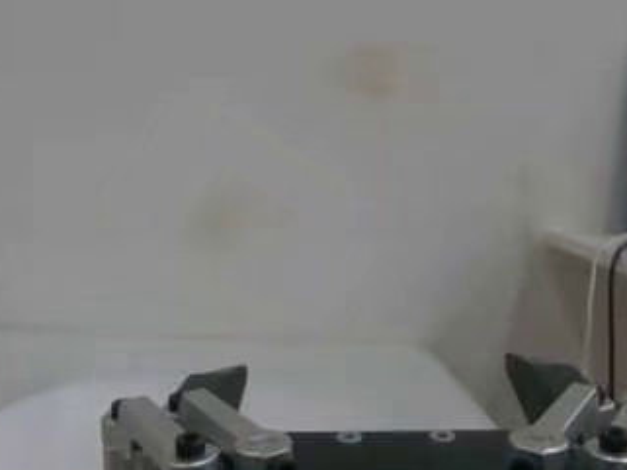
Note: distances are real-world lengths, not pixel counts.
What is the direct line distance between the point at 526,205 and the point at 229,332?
It comes to 15.1 inches.

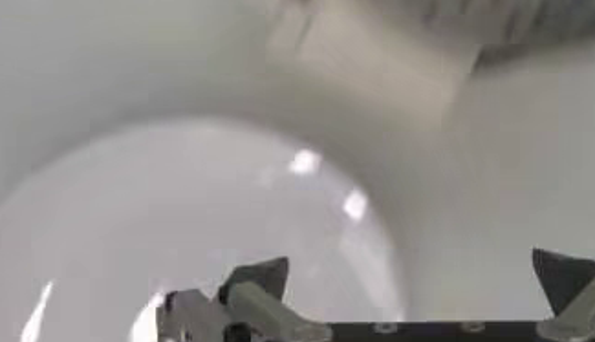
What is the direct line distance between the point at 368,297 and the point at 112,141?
It comes to 8.4 inches.

